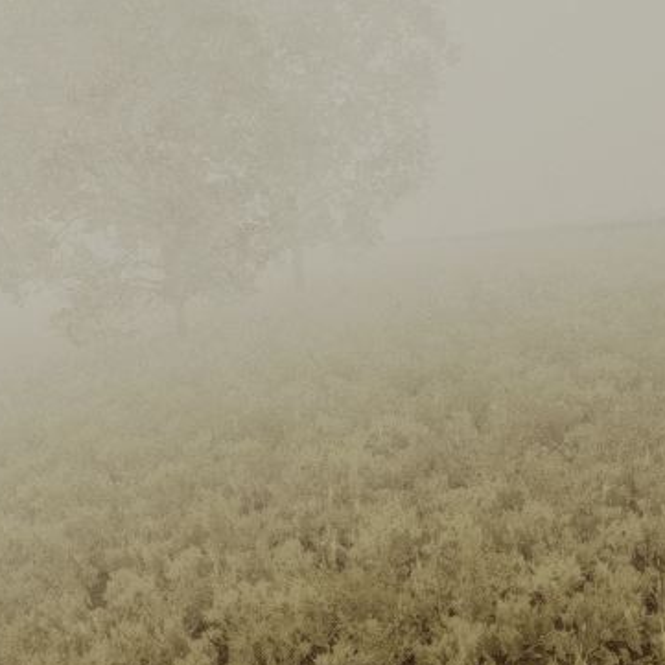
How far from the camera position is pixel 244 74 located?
1643cm

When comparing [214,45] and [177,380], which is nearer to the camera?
[177,380]

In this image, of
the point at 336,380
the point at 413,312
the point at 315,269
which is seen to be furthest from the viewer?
the point at 315,269

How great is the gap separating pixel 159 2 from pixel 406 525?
48.2ft

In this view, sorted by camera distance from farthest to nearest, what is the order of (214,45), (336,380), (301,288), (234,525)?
(301,288)
(214,45)
(336,380)
(234,525)

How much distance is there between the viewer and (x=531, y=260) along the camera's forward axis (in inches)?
1010

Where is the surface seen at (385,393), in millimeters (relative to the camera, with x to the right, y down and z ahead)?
(926, 1108, 10189)

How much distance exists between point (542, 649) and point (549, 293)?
13.4 m

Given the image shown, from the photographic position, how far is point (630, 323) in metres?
11.2

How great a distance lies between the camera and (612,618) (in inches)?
154

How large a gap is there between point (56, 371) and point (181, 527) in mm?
11575

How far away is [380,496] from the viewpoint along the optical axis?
6598mm

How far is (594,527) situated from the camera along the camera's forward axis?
5495 millimetres

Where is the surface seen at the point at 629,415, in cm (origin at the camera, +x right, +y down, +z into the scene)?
(346, 100, 683)

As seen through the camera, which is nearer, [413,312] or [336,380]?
[336,380]

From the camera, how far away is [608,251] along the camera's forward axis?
74.0ft

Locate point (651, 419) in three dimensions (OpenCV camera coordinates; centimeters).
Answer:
(362, 102, 665)

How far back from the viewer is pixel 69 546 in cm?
589

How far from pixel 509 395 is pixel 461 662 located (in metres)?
5.07

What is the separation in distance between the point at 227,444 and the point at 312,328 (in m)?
8.65

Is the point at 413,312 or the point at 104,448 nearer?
the point at 104,448

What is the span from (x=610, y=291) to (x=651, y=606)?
1165cm

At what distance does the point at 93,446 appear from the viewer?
9105 mm
